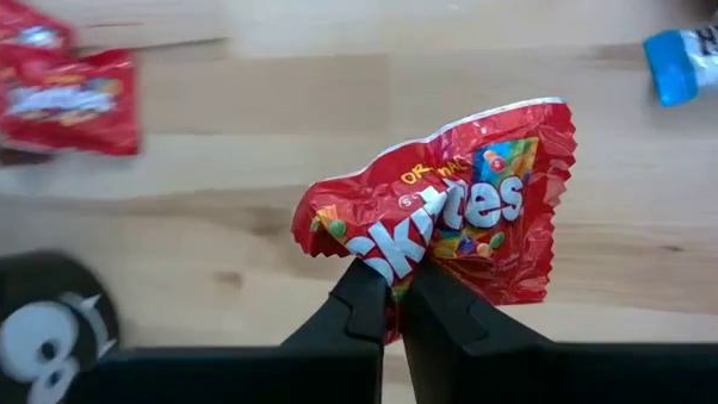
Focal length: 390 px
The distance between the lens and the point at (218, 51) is 9.1 inches.
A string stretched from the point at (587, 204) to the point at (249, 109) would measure 7.6 inches.
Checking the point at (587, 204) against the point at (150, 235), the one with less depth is the point at (587, 204).
